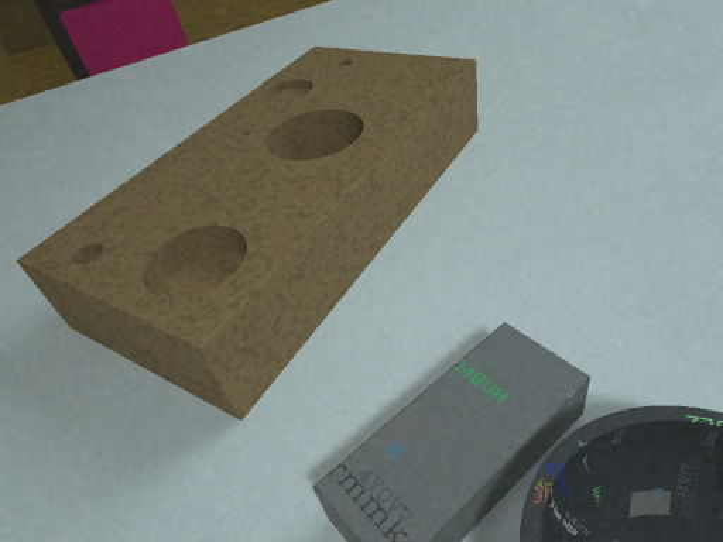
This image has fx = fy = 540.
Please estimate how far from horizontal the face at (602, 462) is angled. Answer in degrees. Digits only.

75

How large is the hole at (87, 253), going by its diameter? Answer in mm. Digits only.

12

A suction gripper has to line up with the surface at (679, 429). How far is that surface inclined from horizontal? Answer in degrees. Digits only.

86

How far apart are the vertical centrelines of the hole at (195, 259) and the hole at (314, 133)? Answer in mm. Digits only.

89

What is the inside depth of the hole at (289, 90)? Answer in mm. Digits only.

5

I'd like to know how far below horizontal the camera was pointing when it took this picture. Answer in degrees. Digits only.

43

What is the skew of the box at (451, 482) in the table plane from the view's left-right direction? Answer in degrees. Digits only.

40

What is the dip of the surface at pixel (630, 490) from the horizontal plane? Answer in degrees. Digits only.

57

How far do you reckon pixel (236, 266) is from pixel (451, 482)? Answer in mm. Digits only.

116

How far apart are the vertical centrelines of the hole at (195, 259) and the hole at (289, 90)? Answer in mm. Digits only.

132

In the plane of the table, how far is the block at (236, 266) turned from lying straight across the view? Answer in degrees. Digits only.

58

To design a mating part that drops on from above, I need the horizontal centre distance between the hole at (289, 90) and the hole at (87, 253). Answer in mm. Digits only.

137

